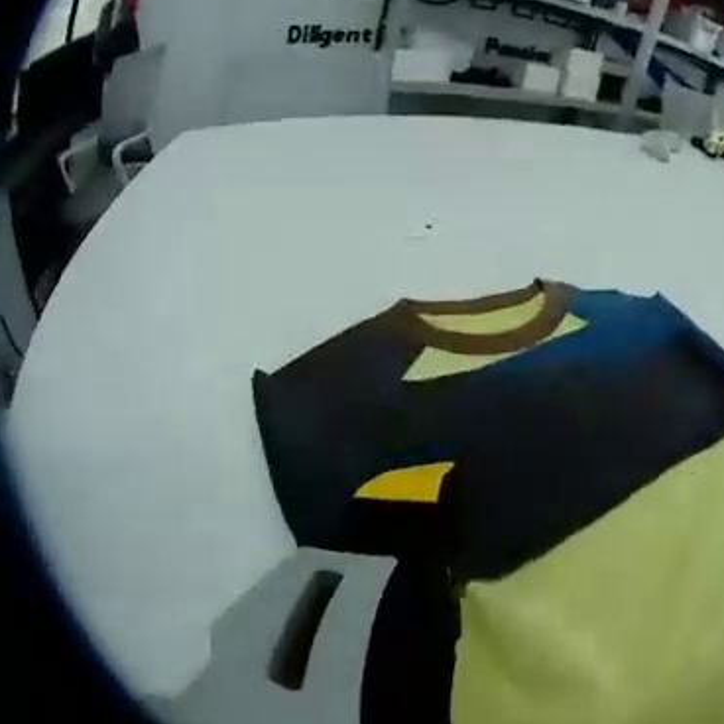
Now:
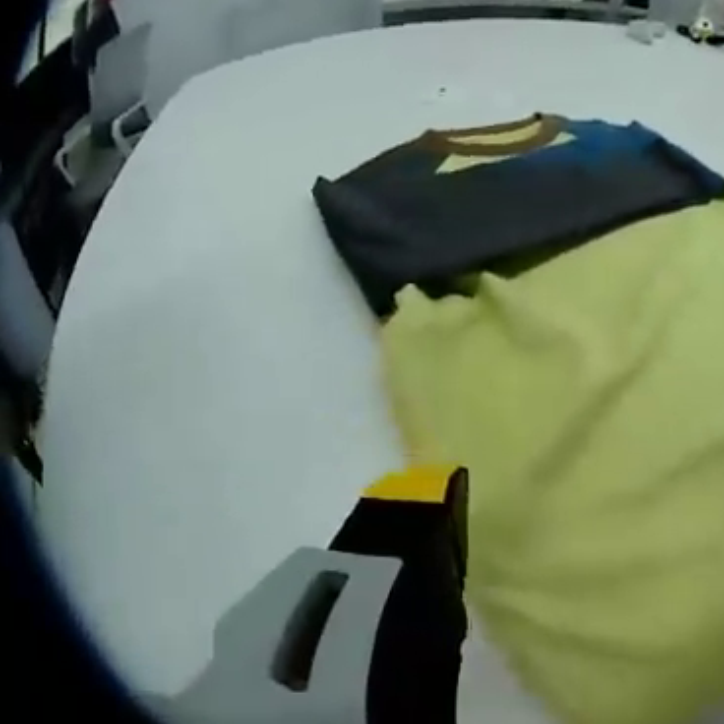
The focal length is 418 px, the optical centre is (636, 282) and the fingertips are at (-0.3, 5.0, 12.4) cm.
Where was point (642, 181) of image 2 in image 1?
[667, 402]
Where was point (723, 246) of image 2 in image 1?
out of view
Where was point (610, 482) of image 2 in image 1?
out of view
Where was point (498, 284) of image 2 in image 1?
[490, 594]
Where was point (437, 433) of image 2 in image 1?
out of view
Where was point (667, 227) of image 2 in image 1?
[700, 474]
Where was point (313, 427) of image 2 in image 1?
out of view
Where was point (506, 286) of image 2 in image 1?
[500, 594]
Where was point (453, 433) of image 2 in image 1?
out of view
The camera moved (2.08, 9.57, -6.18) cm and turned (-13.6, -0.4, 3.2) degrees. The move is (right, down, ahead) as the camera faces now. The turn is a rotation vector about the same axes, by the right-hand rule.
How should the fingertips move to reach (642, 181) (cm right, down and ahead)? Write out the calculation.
In image 1: (667, 402)
Lens distortion: small
Without the rotation = (667, 402) rotated by (13.6, 0.4, -3.2) degrees = (672, 298)
Shift in y = 298 - 181 = 117 px
Pixels from centre = 298 - 282 = 16 px
Depth = (focal length × move down - pixels from centre × move ahead) / shift = (418 × 9.57 - 16 × (-6.18)) / 117 = (4000.26 - (-98.88)) / 117 = 4099.14 / 117 = 35.0 cm
Right of the camera = (x - centre x) × depth / focal length = (642 - 636) × 35.0 / 418 = 0.5 cm
Down from the camera = (y - centre y) × depth / focal length = (181 - 282) × 35.0 / 418 = -8.5 cm
Offset = (right, down, depth) - fingertips = (0.5, -8.5, 35.0) - (-0.3, 5.0, 12.4) = (0.8, -13.5, 22.6) cm
Would closing now pinch that exact spot? no
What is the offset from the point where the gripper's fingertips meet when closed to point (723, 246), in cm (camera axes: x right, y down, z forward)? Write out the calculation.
In image 1: out of view, so can't triangulate
Depth ≈ 30.9 cm
Right of the camera = (x - centre x) × depth / focal length = (723 - 636) × 30.9 / 418 = 6.4 cm
Down from the camera = (y - centre y) × depth / focal length = (246 - 282) × 30.9 / 418 = -2.7 cm
Offset = (right, down, depth) - fingertips = (6.4, -2.7, 30.9) - (-0.3, 5.0, 12.4) = (6.7, -7.7, 18.5) cm
Would closing now pinch that exact spot? no
